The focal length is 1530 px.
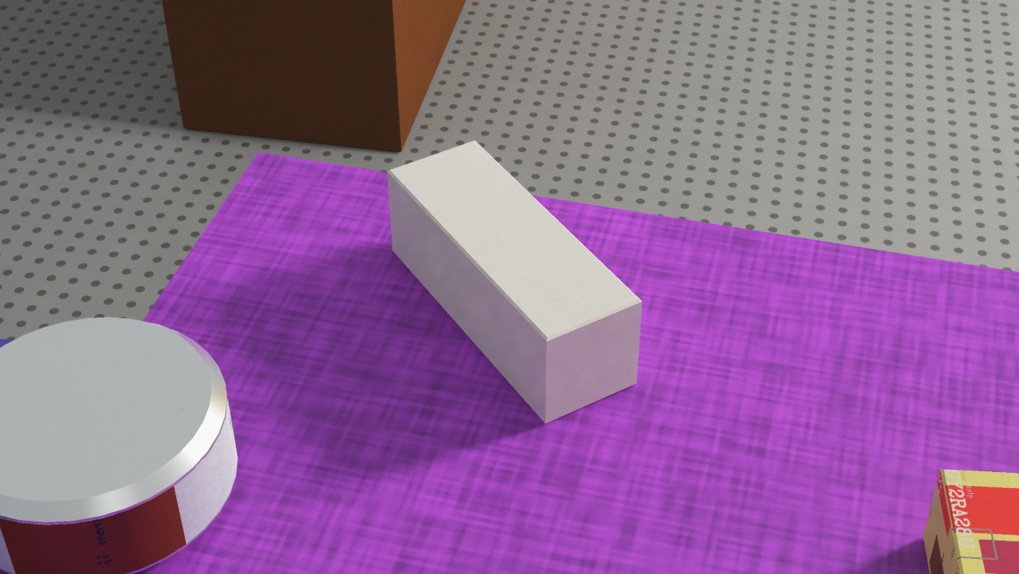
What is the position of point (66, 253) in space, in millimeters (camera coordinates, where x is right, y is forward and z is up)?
(-469, 1620, 36)

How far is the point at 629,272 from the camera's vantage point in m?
0.552

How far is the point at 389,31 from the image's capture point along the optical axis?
65.04 inches

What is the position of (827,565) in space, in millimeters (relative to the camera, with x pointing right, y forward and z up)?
(93, 448, -81)

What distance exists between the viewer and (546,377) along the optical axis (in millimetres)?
479

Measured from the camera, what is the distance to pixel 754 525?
460 millimetres

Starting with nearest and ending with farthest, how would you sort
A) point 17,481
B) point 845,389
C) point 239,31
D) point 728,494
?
point 17,481, point 728,494, point 845,389, point 239,31

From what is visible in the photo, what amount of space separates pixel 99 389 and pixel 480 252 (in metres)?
0.128

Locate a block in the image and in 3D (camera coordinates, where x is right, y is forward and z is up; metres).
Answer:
(514, 280), at (0.002, 0.491, 0.002)

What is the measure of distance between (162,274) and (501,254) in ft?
3.771

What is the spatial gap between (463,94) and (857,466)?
1412mm

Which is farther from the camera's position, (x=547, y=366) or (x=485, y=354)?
(x=485, y=354)

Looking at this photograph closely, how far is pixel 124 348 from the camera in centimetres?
47.0

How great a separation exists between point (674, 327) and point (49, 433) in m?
0.210

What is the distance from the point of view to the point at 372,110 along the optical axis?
1.723m

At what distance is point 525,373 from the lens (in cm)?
49.2

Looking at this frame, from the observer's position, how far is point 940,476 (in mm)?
436

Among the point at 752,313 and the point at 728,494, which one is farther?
the point at 752,313
